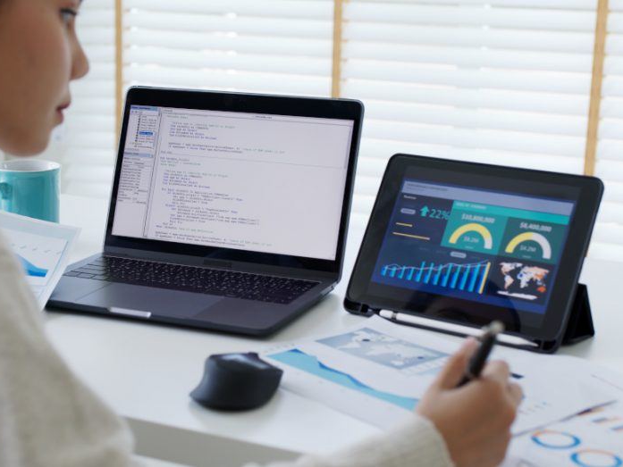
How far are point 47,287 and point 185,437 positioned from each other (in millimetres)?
410

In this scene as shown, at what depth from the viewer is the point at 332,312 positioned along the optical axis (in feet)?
3.83

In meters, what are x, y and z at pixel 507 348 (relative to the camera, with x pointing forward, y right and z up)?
(1.03, 0.24, -0.14)

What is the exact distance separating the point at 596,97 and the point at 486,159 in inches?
14.9

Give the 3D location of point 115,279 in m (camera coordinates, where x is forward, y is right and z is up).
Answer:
(1.23, -0.29, -0.07)

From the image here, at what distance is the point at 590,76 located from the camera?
2.50 meters

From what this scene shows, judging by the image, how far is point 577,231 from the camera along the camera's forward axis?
1.05 meters

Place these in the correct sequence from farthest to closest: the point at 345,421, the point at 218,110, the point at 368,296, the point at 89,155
the point at 89,155 > the point at 218,110 > the point at 368,296 > the point at 345,421

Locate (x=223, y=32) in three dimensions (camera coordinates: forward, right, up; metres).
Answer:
(2.92, -0.31, 0.71)

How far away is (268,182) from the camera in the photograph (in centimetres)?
129

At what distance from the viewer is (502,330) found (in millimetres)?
1041

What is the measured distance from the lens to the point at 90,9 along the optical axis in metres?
3.02

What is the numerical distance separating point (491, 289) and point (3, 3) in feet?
2.22

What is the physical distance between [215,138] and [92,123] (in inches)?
75.4

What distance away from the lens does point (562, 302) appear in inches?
40.5

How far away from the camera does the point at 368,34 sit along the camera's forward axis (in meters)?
2.68

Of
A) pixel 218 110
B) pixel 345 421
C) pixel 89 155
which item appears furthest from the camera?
pixel 89 155

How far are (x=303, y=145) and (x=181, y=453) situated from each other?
596 mm

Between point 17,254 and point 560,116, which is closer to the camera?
point 17,254

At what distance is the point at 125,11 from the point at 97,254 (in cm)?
189

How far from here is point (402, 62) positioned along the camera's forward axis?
8.74 feet

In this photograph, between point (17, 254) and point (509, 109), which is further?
point (509, 109)

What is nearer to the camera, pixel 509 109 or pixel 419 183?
pixel 419 183
